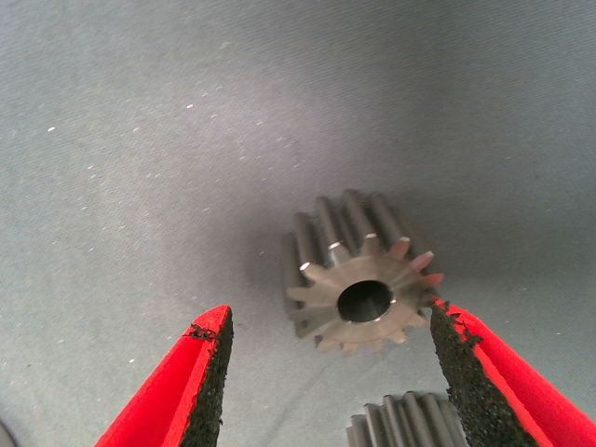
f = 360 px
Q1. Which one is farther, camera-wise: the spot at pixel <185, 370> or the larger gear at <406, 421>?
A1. larger gear at <406, 421>

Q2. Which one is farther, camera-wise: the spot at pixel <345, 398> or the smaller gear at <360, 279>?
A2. spot at pixel <345, 398>

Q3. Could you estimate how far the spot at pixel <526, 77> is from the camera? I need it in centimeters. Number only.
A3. 9.4

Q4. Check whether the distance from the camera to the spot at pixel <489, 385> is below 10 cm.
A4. Yes.

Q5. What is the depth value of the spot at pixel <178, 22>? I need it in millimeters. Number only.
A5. 82

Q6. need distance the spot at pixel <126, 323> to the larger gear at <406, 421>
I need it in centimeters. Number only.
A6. 12.4

